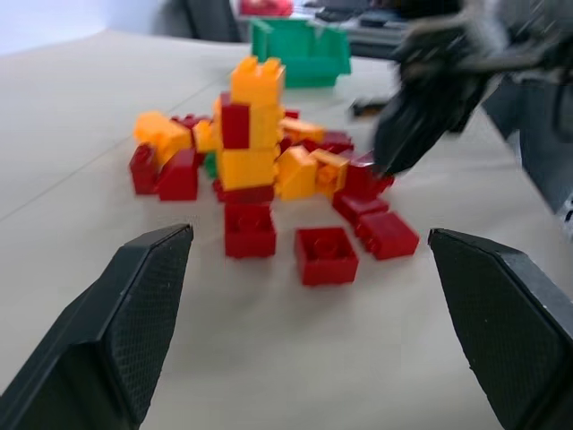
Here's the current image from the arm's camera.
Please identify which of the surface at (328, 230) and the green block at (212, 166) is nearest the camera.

the surface at (328, 230)

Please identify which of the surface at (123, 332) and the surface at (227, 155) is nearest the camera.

the surface at (123, 332)

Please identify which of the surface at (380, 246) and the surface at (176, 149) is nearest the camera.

the surface at (380, 246)

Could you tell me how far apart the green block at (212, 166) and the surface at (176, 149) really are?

about 33 mm

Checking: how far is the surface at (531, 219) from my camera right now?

about 280 mm

